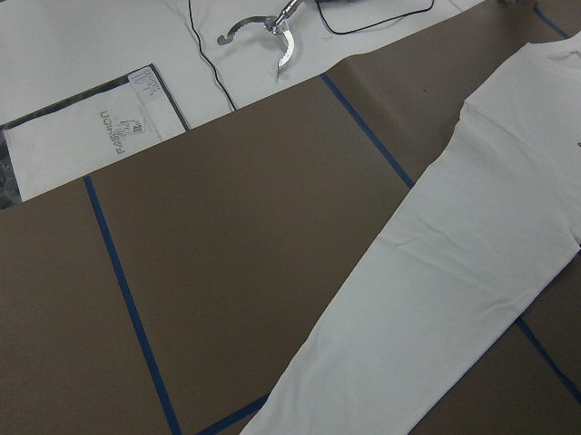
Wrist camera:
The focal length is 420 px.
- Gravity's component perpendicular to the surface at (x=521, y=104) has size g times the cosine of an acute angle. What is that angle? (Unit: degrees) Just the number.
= 0
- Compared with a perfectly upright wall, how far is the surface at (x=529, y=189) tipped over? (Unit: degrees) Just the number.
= 89
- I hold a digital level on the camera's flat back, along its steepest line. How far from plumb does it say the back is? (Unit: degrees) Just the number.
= 62
